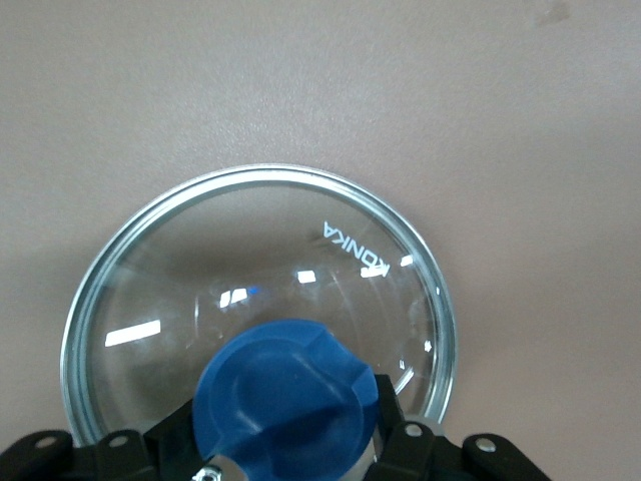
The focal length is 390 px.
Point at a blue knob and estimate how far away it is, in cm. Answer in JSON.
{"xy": [284, 400], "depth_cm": 11.4}
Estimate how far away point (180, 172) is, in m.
0.174
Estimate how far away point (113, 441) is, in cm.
10.8
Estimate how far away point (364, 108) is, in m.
0.182
